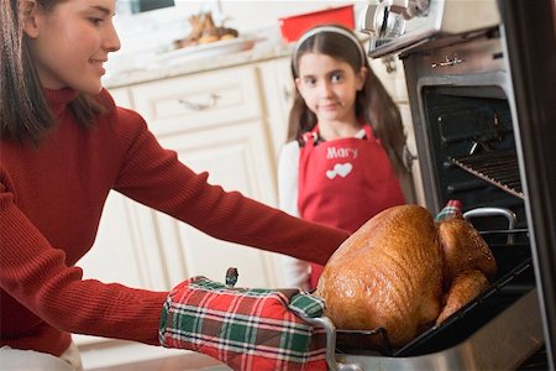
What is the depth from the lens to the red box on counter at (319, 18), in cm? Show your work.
Edges: (280, 30), (354, 15)
Actual size across the view ≈ 24.8 cm
Apparent size = √((354 − 280)² + (30 − 15)²) = 76 px
Focal length ≈ 770 px
Distance from the camera = focal length × actual size ÷ apparent size = 770 × 24.8 ÷ 76 = 251.3 cm
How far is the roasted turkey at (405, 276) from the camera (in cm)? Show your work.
Edges: (334, 325), (471, 223)
Actual size across the view ≈ 19.4 cm
Apparent size = √((471 − 334)² + (325 − 223)²) = 171 px
Distance from the camera = focal length × actual size ÷ apparent size = 770 × 19.4 ÷ 171 = 87.4 cm
